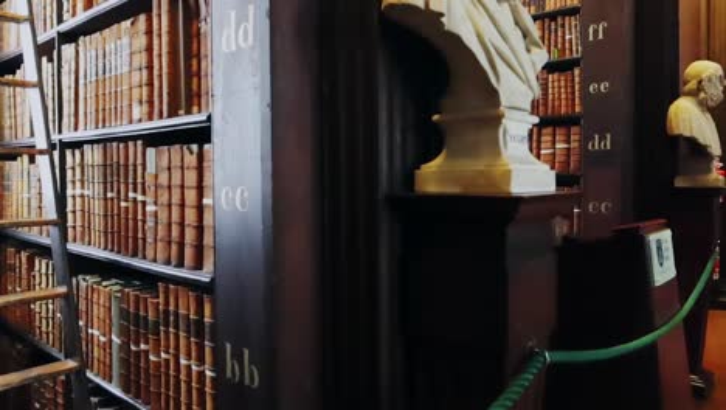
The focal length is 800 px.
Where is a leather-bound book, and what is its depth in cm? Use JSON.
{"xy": [208, 208], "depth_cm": 197.1}
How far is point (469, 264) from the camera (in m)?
1.601
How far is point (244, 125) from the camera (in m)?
1.617
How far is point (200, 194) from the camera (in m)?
1.992
